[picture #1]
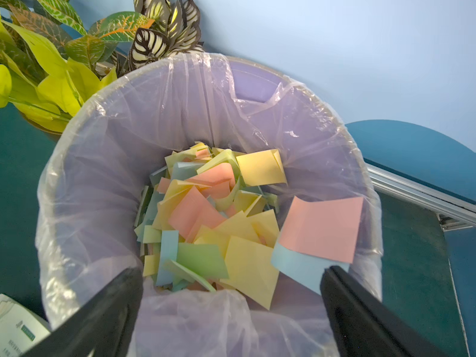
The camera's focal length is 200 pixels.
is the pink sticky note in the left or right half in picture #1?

Right

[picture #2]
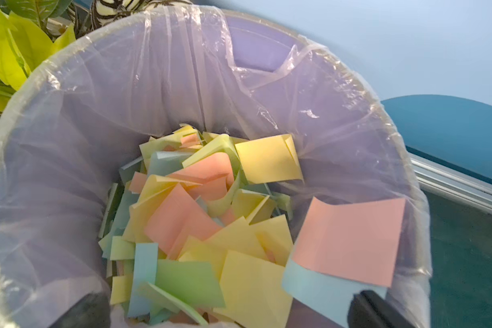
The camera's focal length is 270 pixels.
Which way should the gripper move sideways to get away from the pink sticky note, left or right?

Left

